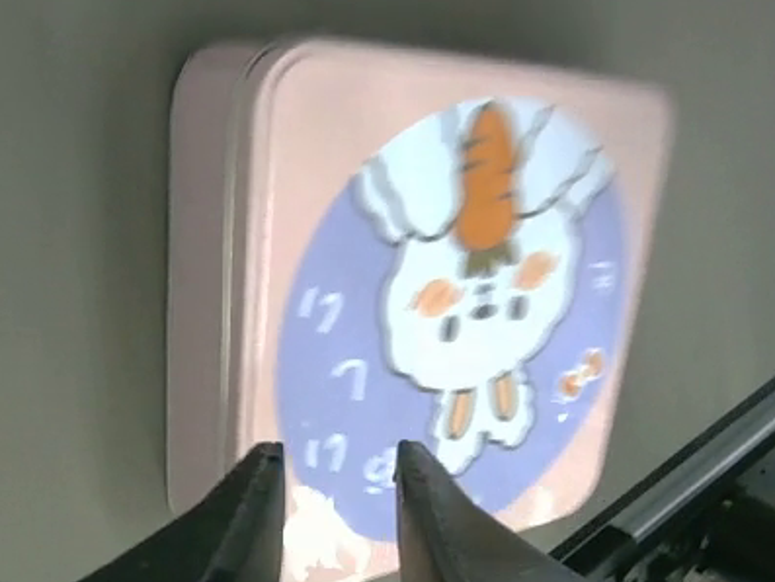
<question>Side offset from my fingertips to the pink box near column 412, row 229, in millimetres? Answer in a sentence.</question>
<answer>The arm's lateral step to align the jaws with the pink box near column 412, row 229 is 23 millimetres to the right.</answer>
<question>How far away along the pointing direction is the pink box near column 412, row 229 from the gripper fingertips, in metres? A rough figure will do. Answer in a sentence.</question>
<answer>Depth-wise, along the approach, the pink box near column 412, row 229 lies in front of the fingers by 0.10 metres.</answer>
